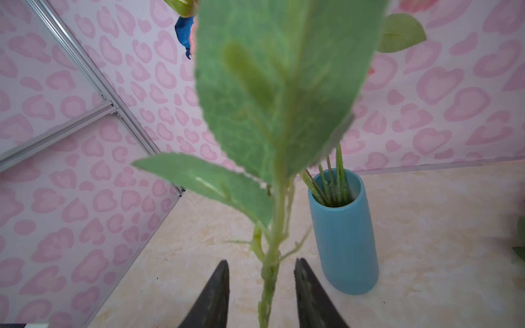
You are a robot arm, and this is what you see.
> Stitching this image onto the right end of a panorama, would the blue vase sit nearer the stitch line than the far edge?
No.
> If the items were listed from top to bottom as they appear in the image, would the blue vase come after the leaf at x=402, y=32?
Yes.
